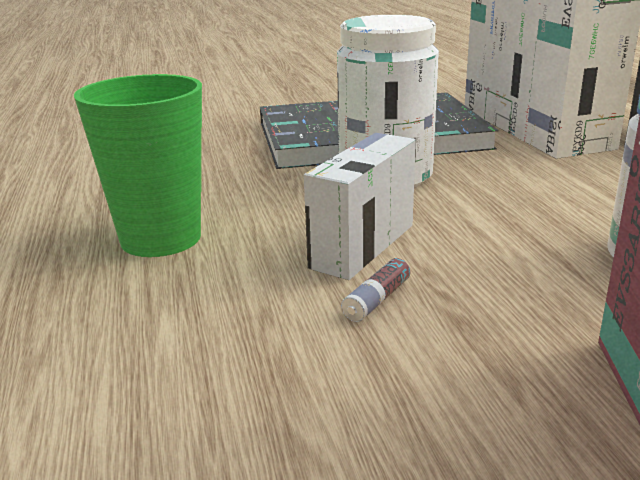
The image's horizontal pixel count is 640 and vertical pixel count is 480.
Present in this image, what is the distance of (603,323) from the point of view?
0.325 meters

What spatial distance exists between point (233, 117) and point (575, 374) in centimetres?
46.7

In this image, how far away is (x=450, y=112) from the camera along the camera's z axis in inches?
24.67

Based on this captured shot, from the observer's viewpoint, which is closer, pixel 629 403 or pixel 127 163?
pixel 629 403

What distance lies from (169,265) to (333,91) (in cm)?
41.2

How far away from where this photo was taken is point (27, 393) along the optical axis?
312 mm

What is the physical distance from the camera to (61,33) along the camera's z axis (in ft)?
3.817

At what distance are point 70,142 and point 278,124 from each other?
7.67 inches

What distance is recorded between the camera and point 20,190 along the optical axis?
20.97 inches

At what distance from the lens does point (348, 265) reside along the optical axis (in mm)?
389

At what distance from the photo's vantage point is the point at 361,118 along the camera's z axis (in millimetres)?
484

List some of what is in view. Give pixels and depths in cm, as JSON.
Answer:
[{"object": "cup", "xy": [148, 158], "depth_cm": 39.1}, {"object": "battery", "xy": [375, 290], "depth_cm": 35.9}]

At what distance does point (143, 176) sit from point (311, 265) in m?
0.109

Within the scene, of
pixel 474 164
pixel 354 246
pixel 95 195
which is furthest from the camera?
pixel 474 164

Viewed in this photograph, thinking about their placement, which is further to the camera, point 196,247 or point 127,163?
point 196,247

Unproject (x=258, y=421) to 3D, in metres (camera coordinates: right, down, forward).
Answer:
(-0.026, 0.076, 0.291)

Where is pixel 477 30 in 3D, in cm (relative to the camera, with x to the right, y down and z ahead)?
(14.7, -19.5, 64.4)

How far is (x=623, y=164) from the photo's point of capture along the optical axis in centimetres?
38.2
